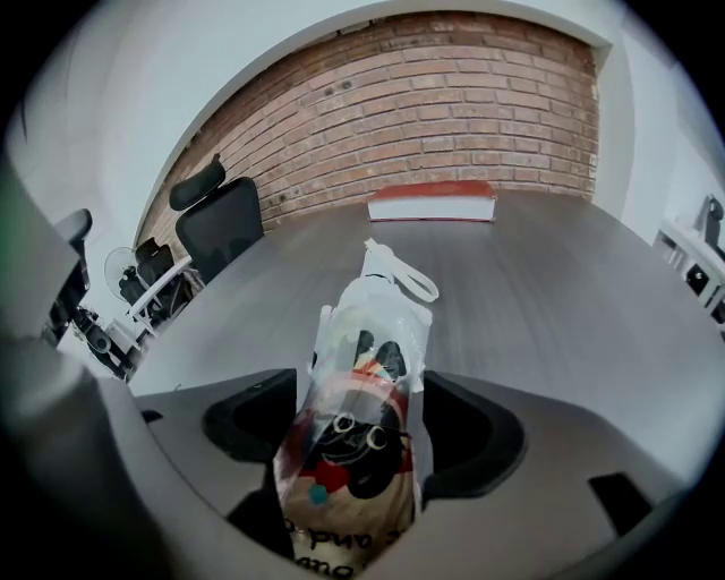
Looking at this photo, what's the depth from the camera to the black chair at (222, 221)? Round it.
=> about 65 centimeters
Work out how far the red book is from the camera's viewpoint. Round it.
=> about 32 centimeters
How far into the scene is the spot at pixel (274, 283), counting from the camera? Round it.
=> about 30 centimeters
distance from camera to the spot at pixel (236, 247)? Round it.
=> about 72 centimeters
